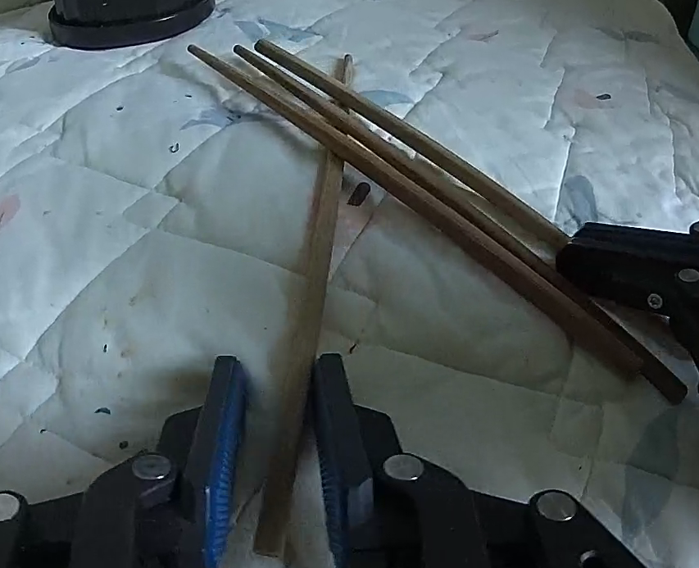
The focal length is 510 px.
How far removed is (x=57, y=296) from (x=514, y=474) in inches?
5.45

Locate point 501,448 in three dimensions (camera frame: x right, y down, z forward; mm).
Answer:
(40, 43, 123)

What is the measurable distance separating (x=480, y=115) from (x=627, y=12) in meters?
0.309

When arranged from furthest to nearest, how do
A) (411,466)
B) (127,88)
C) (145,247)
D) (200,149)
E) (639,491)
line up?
(127,88)
(200,149)
(145,247)
(639,491)
(411,466)

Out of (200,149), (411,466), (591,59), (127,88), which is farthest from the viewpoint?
(591,59)

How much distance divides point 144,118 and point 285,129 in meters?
0.063

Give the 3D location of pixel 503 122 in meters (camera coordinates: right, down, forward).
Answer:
(0.075, -0.074, 0.223)

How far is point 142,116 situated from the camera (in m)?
0.199

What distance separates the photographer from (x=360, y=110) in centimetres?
20.7

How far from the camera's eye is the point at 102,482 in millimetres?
70

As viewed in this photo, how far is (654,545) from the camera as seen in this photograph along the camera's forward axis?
0.105 meters

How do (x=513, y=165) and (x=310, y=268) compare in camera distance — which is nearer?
(x=310, y=268)

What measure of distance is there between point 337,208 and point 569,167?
0.111 meters

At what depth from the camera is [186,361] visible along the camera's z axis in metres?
0.128

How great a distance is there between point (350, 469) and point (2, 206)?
0.160 metres

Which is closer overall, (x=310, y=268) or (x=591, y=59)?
(x=310, y=268)

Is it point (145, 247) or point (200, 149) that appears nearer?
point (145, 247)

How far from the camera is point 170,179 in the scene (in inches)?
6.85

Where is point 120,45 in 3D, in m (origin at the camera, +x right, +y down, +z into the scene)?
(-0.131, -0.138, 0.246)

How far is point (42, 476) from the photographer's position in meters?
0.100

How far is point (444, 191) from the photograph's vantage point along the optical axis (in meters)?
0.176

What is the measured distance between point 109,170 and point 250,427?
0.116 metres

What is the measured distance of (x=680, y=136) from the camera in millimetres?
242
